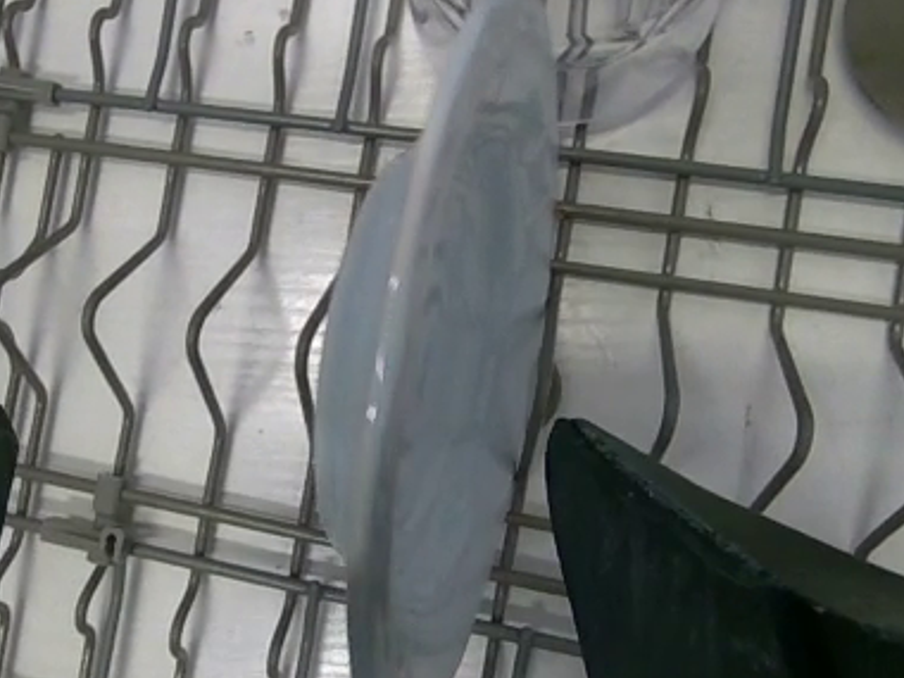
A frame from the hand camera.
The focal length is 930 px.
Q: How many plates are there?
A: Just one.
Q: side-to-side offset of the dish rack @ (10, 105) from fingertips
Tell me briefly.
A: Looks like 93 millimeters left.
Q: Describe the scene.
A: A pale bluish-grey plate stands in a grey wire rack above a shiny, light surface. Part of a clear, glass-like item shows at the top, and a dark round object is at the top right corner. Dark gripper fingers reach in from the sides.
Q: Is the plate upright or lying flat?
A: It is standing upright on its edge.
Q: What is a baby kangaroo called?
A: A joey.
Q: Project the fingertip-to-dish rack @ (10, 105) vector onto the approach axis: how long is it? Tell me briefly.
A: Looks like 159 millimeters.
